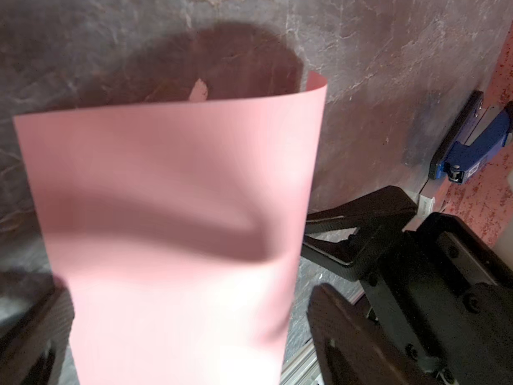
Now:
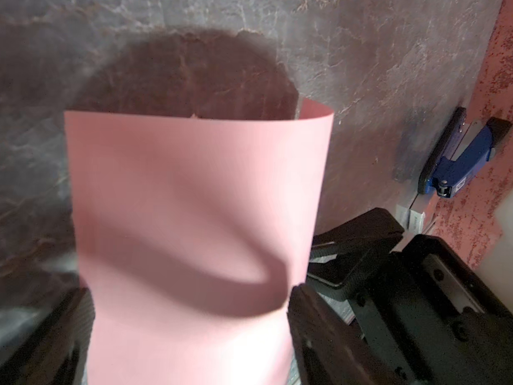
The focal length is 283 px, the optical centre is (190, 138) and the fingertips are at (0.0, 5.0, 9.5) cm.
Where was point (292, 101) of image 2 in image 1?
[299, 71]
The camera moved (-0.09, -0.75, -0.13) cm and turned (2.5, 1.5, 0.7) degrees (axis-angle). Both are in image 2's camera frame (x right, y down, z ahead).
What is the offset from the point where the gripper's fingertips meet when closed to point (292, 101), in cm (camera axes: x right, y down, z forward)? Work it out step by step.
In image 1: (299, 71)
Lens distortion: small, but non-square pixels can throw off triangulation
Estimated depth ≈ 14.7 cm
Right of the camera = (x − centre x) × depth / focal length = (292 − 190) × 14.7 / 283 = 5.3 cm
Down from the camera = (y − centre y) × depth / focal length = (101 − 138) × 14.7 / 283 = -1.9 cm
From the fingertips = (right, down, depth) − fingertips = (5.3, -1.9, 14.7) − (0.0, 5.0, 9.5) = (5.3, -6.9, 5.2) cm
Between the fingers? no
